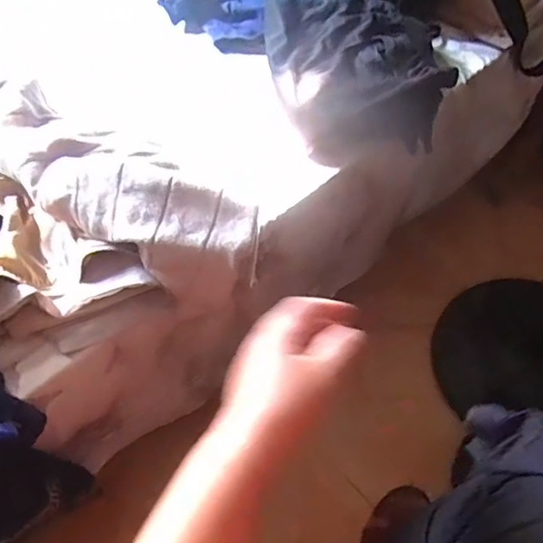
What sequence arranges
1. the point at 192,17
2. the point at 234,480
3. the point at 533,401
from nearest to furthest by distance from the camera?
the point at 234,480
the point at 192,17
the point at 533,401

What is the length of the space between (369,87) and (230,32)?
27.0cm

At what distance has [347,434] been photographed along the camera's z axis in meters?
0.933

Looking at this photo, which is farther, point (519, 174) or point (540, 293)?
point (519, 174)

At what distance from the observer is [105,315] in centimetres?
54.9

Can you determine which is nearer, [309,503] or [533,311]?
[309,503]

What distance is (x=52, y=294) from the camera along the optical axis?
1.830 feet

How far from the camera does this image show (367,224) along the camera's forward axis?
833 millimetres

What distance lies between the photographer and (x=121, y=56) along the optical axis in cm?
86.3

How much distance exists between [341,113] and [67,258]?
376mm

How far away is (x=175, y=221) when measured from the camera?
514 mm

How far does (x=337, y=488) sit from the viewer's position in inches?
35.54

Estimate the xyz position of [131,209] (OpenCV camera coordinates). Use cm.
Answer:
(-13.8, -6.0, 51.9)

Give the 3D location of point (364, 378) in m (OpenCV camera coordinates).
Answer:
(0.174, 0.201, 0.952)

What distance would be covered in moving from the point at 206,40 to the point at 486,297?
0.700m

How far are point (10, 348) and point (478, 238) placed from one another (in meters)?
1.071

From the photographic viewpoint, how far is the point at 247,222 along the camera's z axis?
51.3 centimetres

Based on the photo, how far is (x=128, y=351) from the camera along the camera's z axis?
59.6 centimetres

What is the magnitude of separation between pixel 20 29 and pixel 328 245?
64.0 centimetres

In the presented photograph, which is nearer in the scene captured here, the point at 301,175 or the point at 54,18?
the point at 301,175

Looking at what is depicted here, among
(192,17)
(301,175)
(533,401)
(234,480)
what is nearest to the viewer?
(234,480)

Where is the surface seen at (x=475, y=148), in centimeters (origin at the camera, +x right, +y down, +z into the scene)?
(35.0, -20.9, 89.4)
